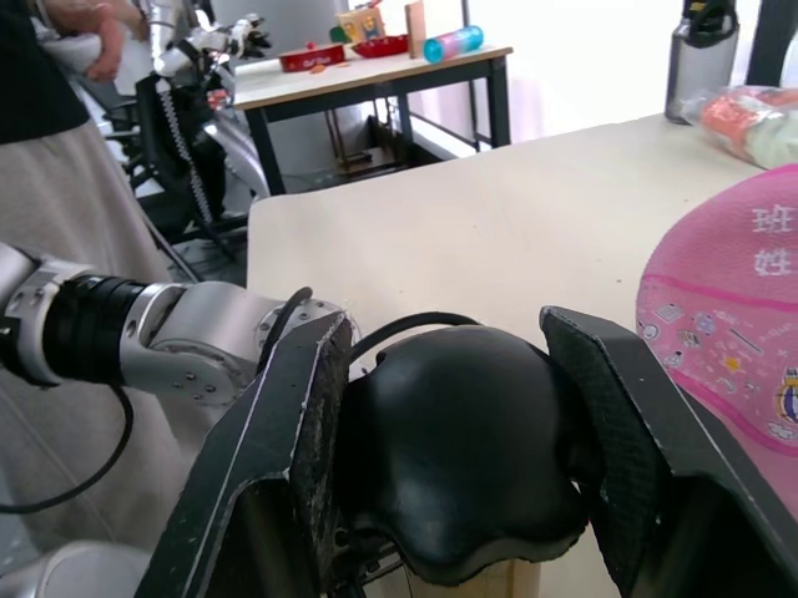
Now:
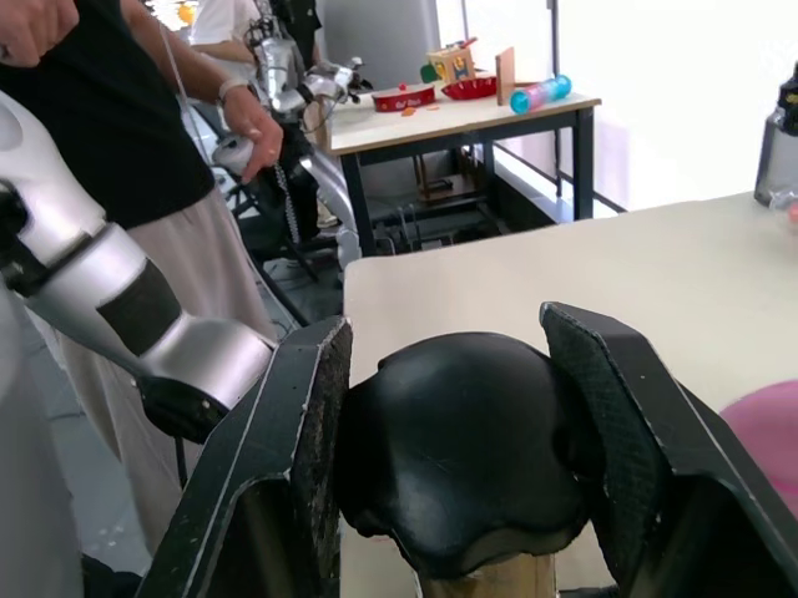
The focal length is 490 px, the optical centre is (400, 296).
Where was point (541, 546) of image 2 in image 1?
on the gripper
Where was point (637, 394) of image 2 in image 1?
on the gripper
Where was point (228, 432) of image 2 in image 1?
on the gripper
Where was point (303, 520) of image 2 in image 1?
on the gripper
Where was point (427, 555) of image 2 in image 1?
on the gripper
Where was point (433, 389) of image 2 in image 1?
on the gripper
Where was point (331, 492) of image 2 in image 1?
on the gripper
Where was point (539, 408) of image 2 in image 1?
on the gripper
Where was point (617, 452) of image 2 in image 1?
on the gripper
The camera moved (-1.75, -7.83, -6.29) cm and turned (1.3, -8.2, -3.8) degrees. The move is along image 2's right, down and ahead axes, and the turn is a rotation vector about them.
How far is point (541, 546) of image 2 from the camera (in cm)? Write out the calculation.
Match in image 1: it moves with the camera, so can't triangulate
Depth by eye ≈ 6.5 cm
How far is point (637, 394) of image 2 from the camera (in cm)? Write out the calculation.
Match in image 1: it moves with the camera, so can't triangulate
Depth by eye ≈ 6.4 cm
